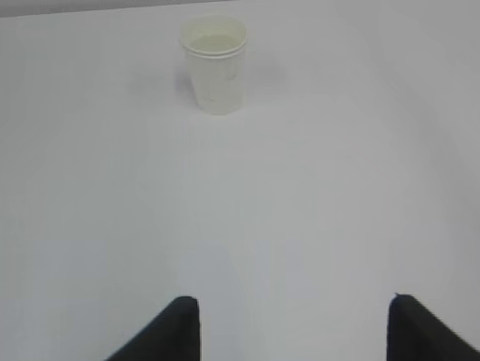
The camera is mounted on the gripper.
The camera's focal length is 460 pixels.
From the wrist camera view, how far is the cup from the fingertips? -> around 15.8 in
